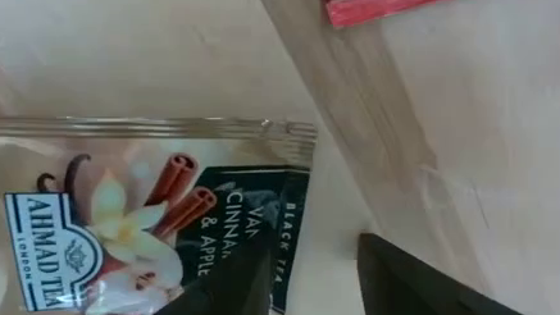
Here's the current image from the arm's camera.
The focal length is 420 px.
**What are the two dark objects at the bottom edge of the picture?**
Gripper fingers

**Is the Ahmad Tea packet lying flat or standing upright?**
Lying flat

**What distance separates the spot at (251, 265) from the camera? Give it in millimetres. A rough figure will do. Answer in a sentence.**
The camera sees the spot at (251, 265) at a depth of 83 millimeters.

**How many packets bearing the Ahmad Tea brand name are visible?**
One

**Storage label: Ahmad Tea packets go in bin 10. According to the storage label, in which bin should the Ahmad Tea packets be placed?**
Bin 10

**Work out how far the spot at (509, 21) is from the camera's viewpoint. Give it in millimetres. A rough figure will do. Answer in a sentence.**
Along the camera's viewing axis, the spot at (509, 21) is 80 millimeters out.

